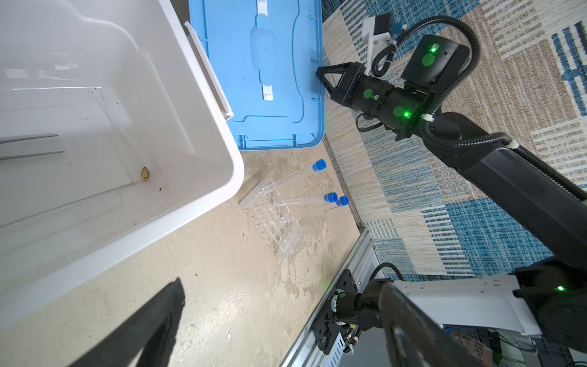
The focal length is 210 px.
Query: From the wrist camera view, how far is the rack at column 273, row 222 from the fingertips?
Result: approx. 35.5 cm
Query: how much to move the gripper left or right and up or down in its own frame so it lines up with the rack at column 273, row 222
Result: left 1.4 cm, down 19.5 cm
